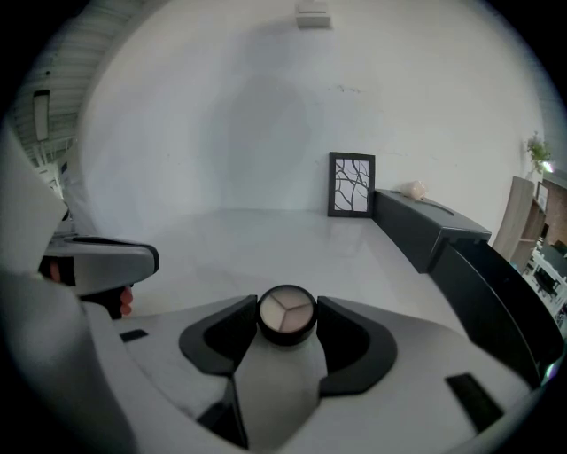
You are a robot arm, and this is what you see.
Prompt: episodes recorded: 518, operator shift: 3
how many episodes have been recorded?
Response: 518 episodes

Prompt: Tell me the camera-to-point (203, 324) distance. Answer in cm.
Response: 5.7

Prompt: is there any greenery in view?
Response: yes, there's some green foliage over on the right side.

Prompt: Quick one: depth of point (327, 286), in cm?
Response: 13.5

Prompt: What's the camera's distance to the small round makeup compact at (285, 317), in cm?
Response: 9.6

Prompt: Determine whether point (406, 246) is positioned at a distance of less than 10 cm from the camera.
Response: No

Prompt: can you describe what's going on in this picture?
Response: a gripper is holding a small round black item with a three-part top in pinkish and beige tones, above a pale surface. further back there's a dark framed panel with a branching pattern against a white wall, next to a black box-like unit with an open drawer. some greenery and furniture show at the right edge.

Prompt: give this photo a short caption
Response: gripper holding a small round compact

